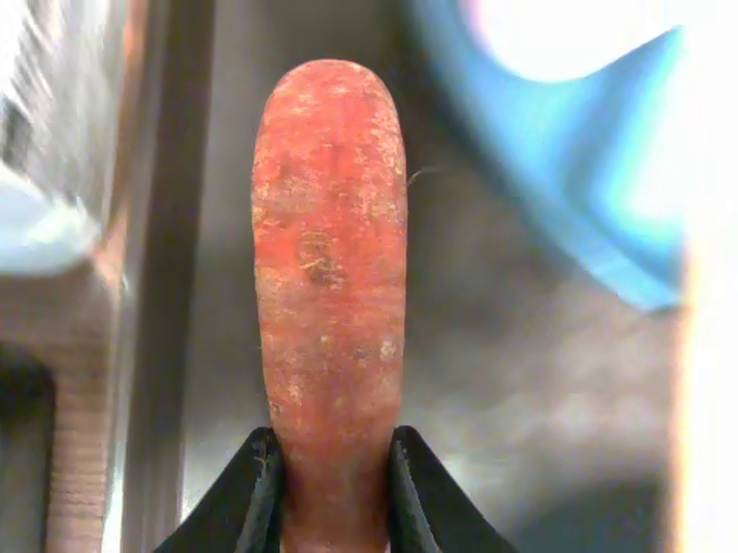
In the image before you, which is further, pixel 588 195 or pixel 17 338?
pixel 588 195

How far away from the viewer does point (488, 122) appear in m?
0.146

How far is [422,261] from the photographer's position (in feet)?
0.476

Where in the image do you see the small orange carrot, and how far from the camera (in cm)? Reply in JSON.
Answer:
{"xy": [331, 263], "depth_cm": 7.8}

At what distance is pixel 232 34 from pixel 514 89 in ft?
0.274

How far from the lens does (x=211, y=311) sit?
0.435ft

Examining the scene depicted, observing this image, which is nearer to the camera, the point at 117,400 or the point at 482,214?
the point at 117,400

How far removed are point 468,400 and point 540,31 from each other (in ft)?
0.348

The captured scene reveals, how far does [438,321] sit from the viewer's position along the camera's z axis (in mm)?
145

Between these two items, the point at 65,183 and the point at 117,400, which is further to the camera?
the point at 117,400

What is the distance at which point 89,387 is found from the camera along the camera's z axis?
0.127 metres

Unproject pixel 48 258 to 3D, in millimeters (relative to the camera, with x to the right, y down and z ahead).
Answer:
(-76, -4, 112)

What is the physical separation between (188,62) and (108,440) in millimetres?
104

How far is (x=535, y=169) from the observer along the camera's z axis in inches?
5.88

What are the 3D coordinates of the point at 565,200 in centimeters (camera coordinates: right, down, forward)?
(5.7, -2.2, 15.0)

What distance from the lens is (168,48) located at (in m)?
0.127

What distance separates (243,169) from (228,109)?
0.058ft

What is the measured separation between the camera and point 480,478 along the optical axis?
143mm
